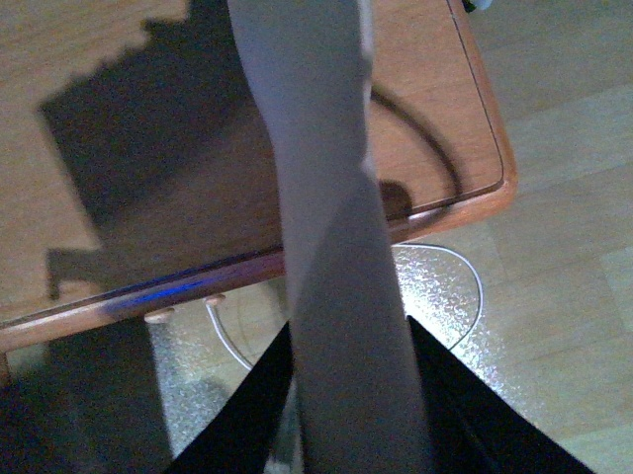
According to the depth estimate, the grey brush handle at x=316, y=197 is 82 mm from the camera.
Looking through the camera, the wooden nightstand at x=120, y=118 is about 165 mm away.
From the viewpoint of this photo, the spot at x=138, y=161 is 161 mm away.
